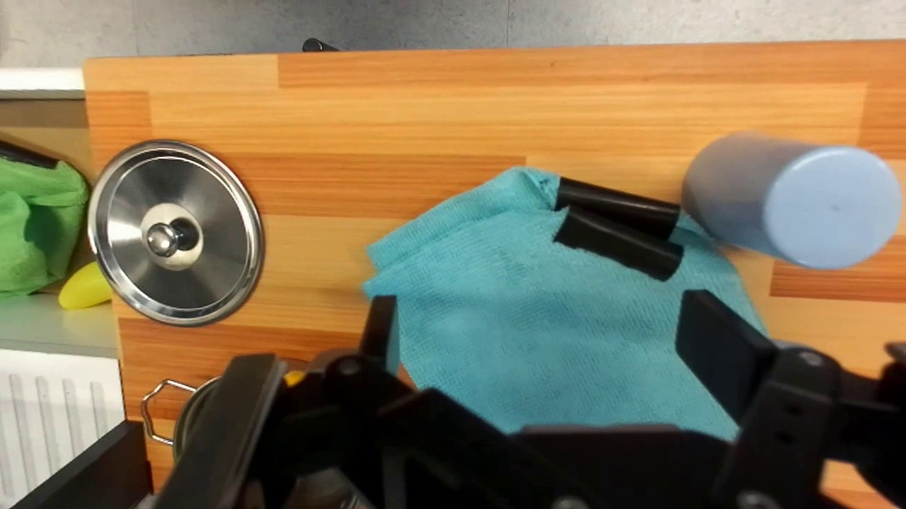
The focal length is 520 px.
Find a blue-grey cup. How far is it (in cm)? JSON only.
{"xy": [829, 206], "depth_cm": 16.7}
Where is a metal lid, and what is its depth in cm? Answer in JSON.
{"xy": [178, 234], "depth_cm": 27.3}
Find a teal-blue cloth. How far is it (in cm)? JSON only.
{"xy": [553, 340], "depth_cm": 25.0}
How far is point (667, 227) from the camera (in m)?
0.220
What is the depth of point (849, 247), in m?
0.168
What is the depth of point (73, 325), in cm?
35.9
